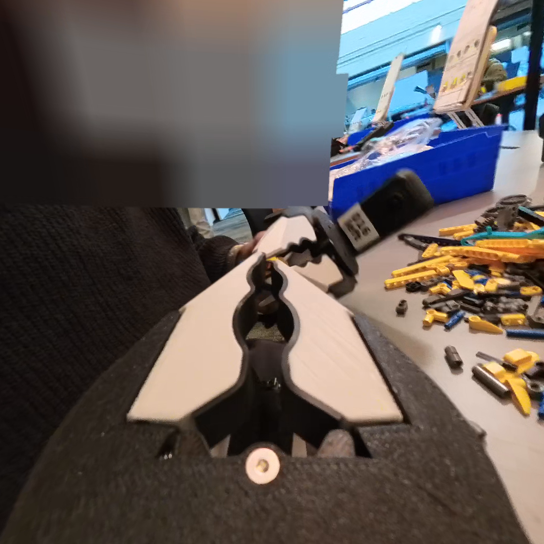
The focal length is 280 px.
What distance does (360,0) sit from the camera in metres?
5.260

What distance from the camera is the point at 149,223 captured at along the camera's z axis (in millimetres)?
271

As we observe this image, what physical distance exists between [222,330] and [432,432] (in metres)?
0.059

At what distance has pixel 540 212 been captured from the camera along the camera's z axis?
0.342 metres

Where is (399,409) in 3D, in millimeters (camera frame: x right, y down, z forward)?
(30, 32, 65)

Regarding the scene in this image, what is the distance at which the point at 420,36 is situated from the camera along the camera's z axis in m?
5.214

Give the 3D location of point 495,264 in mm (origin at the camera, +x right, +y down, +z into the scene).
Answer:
(228, -6, 293)

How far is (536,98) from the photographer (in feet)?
4.322

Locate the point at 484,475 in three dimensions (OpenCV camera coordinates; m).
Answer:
(0.041, 0.039, 0.053)

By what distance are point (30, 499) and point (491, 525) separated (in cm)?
8.1

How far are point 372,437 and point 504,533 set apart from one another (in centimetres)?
2.3

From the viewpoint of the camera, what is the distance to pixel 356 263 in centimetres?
28.3

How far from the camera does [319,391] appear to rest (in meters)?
0.069

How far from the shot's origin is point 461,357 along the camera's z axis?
0.691ft

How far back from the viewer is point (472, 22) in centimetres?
112.9

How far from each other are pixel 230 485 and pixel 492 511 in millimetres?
46

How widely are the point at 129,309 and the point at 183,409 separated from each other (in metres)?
0.191

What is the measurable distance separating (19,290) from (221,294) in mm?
144
